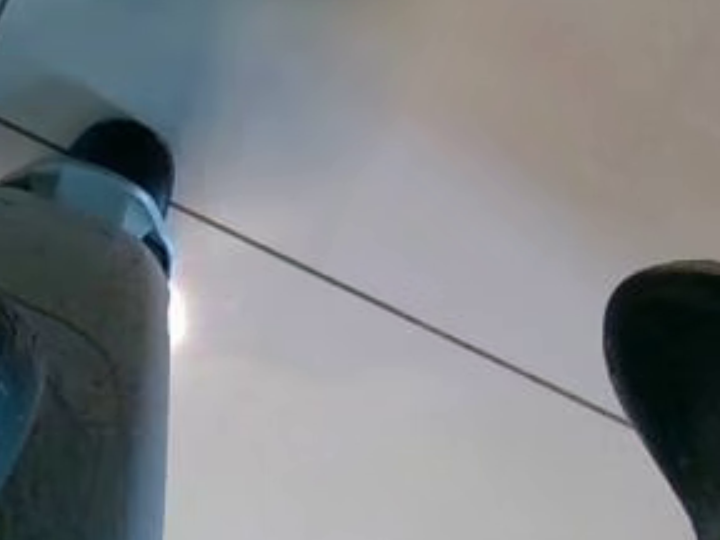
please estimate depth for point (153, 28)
roughly 57.3 centimetres

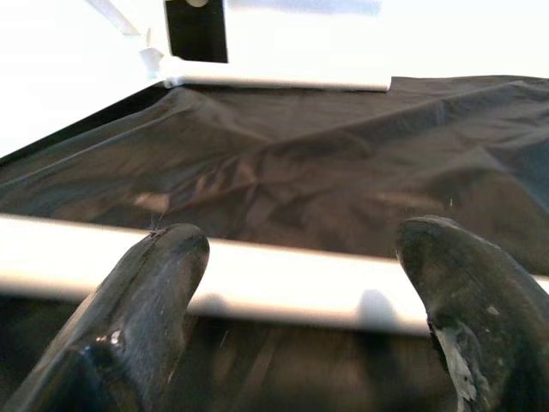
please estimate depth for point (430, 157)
roughly 31.2 centimetres

